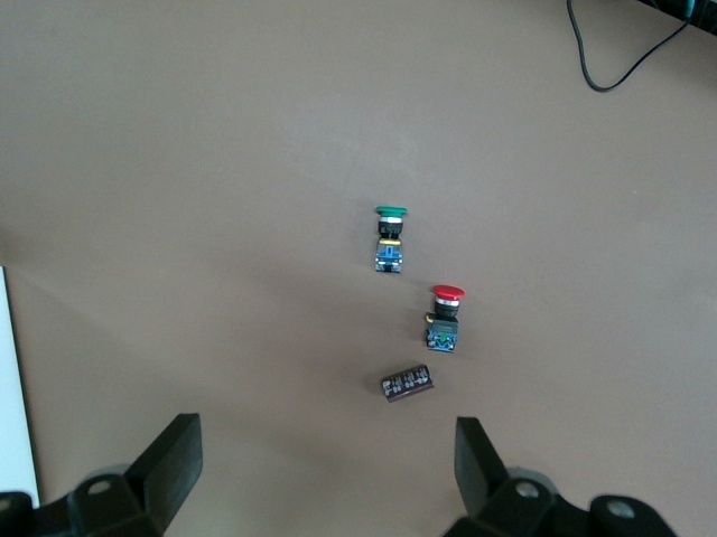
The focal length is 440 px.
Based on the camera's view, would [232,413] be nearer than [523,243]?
No

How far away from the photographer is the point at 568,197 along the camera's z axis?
21.04 inches

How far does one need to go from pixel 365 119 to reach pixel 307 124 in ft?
0.24

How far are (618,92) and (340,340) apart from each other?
0.46 meters

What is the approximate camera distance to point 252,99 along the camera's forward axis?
531 millimetres

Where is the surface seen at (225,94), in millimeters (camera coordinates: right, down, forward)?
(-167, -217, 531)

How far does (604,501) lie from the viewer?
100 millimetres

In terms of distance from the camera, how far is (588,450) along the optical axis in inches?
22.56

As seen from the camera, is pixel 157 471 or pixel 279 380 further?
pixel 279 380

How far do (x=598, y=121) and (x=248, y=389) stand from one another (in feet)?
1.83

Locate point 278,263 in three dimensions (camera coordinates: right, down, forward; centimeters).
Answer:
(-10.6, -0.9, 55.4)

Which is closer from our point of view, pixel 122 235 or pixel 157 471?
pixel 157 471

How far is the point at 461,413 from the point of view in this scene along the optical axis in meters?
0.57

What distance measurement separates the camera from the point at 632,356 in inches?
21.90

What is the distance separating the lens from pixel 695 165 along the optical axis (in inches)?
20.71

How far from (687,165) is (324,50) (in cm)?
46.5

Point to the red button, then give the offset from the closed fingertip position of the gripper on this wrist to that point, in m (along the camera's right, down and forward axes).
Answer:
[445, 316], offset (0.114, -0.003, 0.370)

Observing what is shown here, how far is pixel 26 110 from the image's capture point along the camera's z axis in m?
0.54
